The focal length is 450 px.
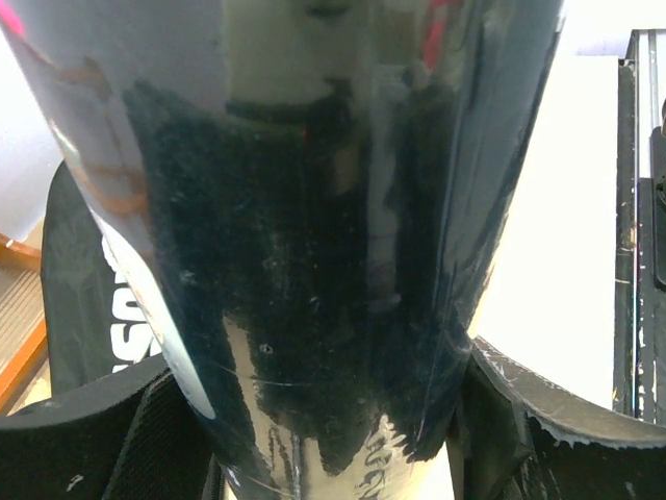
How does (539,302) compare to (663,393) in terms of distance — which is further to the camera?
(539,302)

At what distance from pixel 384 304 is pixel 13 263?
63.5 cm

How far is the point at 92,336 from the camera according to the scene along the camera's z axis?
17.80 inches

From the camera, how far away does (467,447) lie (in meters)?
0.109

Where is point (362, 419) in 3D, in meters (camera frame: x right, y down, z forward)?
(0.005, 0.029, 0.075)

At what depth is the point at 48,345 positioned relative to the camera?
46.9 centimetres

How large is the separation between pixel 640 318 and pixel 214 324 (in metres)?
0.377

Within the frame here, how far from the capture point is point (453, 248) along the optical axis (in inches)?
2.34

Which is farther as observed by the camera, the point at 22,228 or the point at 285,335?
the point at 22,228

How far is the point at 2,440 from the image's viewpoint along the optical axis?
0.055 metres

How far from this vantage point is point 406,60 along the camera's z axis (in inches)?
1.68

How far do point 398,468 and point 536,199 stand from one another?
405mm

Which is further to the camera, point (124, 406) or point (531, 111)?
point (124, 406)

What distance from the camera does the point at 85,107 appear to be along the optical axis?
48 mm

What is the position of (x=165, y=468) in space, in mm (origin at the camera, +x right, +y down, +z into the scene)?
(-36, 47, 98)

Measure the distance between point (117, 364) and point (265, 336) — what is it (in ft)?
1.413

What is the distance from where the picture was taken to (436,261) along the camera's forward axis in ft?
0.195

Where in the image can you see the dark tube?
(315, 208)
